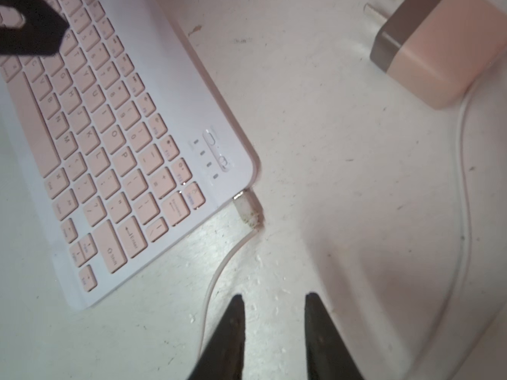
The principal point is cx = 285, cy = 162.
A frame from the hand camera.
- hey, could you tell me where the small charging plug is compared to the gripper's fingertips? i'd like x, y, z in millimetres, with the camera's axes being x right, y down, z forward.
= (74, -104, 18)
